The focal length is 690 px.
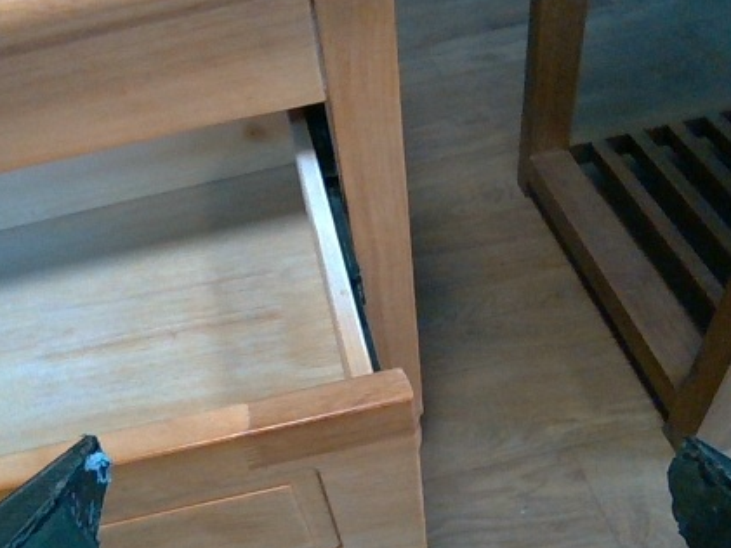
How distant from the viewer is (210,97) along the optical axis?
1.093 feet

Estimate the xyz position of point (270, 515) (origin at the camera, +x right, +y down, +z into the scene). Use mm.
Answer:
(-38, 97, 271)

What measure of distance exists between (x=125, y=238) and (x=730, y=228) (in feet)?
2.037

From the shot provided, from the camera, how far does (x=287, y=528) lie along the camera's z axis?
0.925 feet

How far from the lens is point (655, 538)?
58.4cm

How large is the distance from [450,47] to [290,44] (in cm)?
87.5

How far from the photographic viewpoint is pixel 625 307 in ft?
2.233

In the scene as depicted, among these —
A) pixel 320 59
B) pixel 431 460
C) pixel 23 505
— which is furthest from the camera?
pixel 431 460

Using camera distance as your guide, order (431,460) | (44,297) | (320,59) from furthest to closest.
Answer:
(431,460) → (44,297) → (320,59)

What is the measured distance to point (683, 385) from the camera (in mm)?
595

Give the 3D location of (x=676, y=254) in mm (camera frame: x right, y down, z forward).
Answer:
(310, -19, 713)

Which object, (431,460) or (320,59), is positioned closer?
(320,59)

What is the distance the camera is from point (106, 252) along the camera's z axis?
1.486 ft

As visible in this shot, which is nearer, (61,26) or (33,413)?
(61,26)

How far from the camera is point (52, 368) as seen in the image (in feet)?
1.288

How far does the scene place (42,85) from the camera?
1.016 ft

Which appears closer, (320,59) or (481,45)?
(320,59)

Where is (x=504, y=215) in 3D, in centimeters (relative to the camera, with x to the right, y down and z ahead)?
(16.8, -7.1, 86.3)

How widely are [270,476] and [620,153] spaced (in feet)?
2.385

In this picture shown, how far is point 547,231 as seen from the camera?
0.836 meters

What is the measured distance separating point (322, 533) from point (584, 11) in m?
0.618

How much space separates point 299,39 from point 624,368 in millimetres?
515

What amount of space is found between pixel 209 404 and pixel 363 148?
160 millimetres
